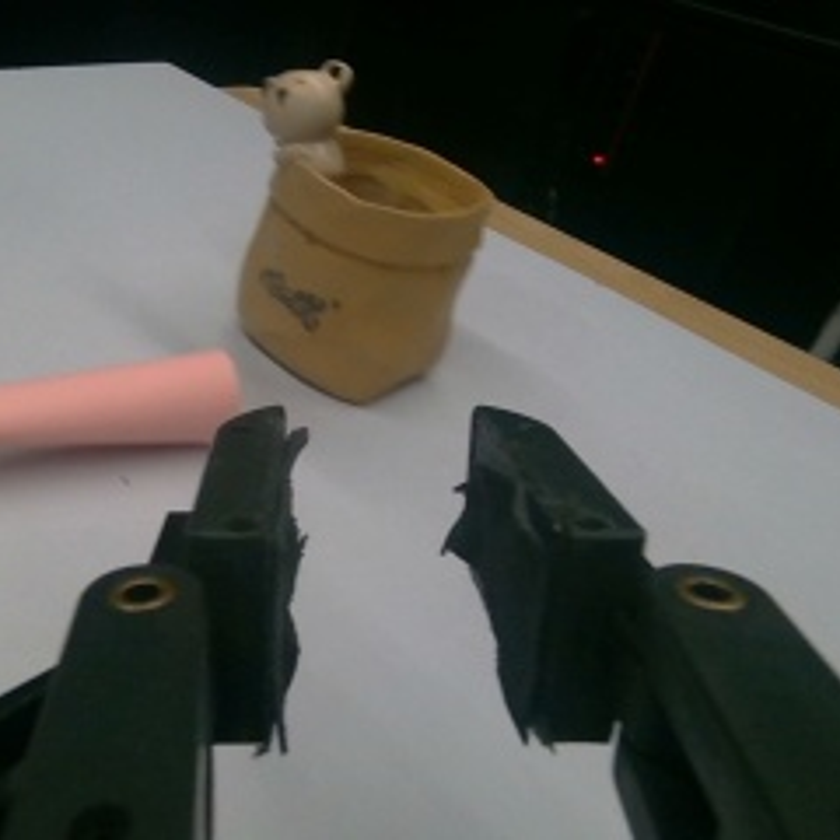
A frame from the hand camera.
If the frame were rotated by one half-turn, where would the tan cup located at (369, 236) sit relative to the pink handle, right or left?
left
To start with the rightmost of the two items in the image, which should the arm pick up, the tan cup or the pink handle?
the tan cup
